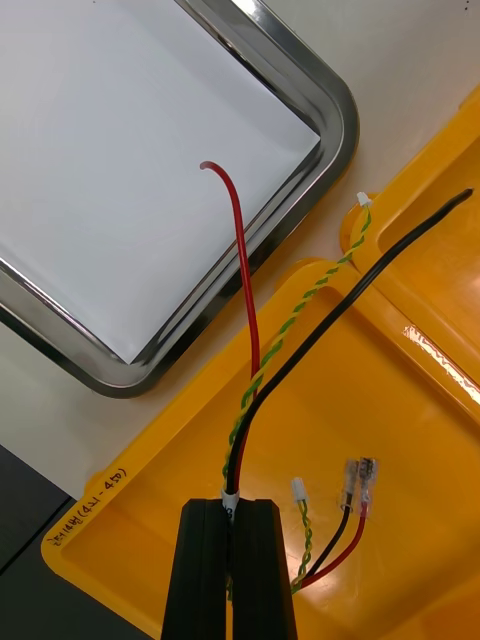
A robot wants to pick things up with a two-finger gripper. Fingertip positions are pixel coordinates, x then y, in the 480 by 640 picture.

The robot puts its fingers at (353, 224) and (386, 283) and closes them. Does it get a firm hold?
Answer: Yes

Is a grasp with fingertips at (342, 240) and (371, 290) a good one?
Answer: Yes

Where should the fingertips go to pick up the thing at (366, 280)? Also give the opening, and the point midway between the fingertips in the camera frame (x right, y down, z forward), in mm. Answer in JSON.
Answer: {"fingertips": [[345, 238], [376, 284]], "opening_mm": 30, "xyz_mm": [68, -30, 206]}

